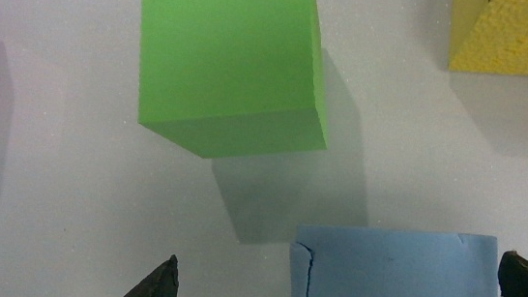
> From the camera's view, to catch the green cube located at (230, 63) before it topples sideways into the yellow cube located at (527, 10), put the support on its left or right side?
Right.
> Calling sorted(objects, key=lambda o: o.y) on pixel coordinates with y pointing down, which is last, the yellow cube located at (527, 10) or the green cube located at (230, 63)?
The green cube.
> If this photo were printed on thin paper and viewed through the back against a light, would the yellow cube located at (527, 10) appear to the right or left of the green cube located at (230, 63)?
Left.
